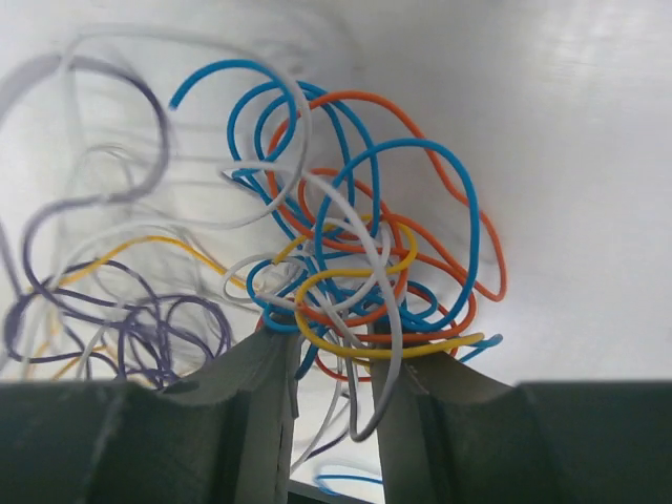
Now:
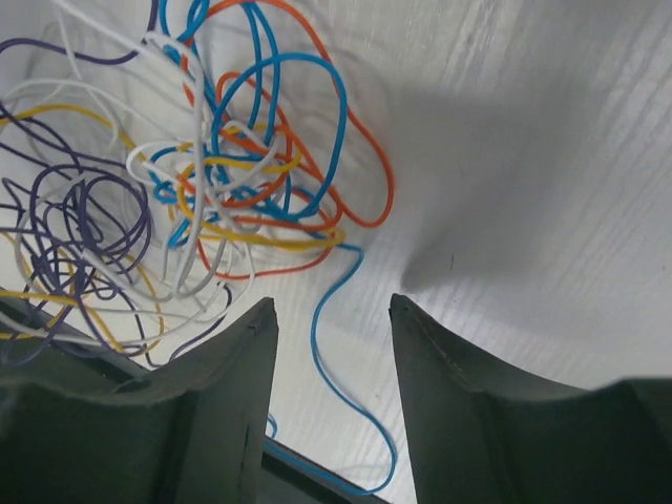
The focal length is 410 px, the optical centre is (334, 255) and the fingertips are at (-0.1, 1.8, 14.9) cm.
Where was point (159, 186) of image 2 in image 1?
[267, 310]
